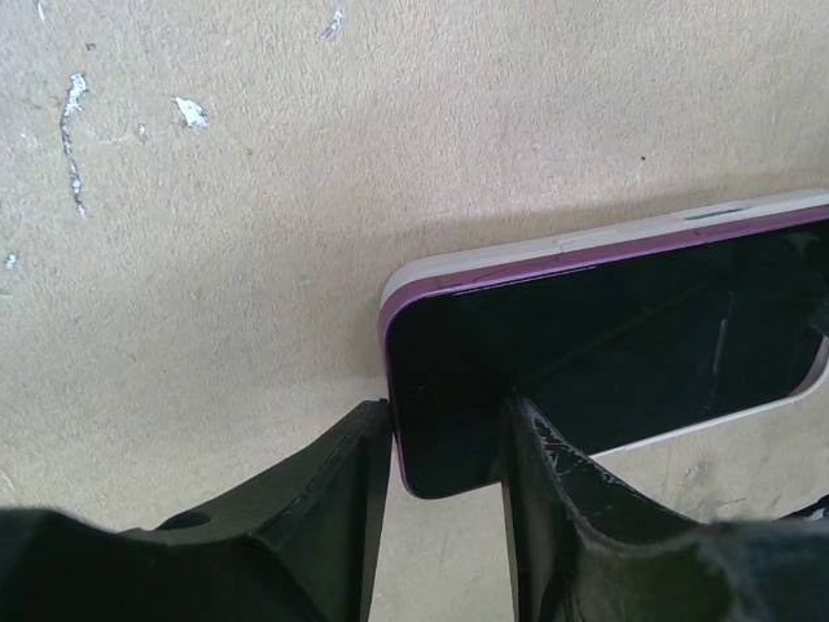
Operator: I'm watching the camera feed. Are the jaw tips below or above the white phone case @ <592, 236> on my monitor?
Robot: Below.
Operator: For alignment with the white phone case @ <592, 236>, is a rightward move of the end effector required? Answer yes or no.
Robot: Yes.
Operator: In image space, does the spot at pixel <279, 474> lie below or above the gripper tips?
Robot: Below.
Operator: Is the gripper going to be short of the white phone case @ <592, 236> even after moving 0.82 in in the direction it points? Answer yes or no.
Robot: Yes.
